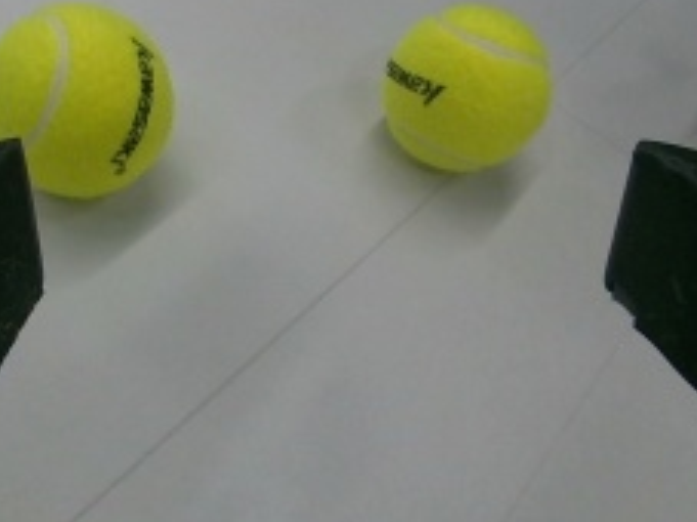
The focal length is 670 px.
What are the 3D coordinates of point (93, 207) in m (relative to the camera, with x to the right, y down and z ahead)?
(-0.095, -0.020, 0.240)

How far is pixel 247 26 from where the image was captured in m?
0.318

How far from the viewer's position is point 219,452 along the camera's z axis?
20.2 centimetres

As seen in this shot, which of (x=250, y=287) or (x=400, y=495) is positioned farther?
(x=250, y=287)

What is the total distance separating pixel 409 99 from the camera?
0.256 metres

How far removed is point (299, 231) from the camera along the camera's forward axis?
10.08 inches

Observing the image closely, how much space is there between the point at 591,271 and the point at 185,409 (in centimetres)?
17.3

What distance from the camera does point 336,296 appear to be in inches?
9.62

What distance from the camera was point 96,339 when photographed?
0.212m

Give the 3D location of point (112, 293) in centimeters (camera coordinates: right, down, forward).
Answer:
(-8.1, 1.1, 22.2)

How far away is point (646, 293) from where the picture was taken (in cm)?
9.3

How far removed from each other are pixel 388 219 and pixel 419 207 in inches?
0.63

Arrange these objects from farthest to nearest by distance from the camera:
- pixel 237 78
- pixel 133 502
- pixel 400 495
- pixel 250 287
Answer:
1. pixel 237 78
2. pixel 250 287
3. pixel 400 495
4. pixel 133 502

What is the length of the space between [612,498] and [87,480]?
16.6 centimetres

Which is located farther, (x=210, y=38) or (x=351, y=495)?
(x=210, y=38)

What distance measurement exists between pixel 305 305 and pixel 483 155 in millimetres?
91

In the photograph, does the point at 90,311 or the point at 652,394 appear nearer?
the point at 90,311

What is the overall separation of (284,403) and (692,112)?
0.280 meters

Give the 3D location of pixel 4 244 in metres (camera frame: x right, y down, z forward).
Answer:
(-0.045, -0.002, 0.082)

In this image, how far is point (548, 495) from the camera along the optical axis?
223 millimetres

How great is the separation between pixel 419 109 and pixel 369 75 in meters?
0.073

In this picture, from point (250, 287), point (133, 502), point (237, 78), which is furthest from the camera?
point (237, 78)

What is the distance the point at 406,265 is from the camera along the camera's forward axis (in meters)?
0.260
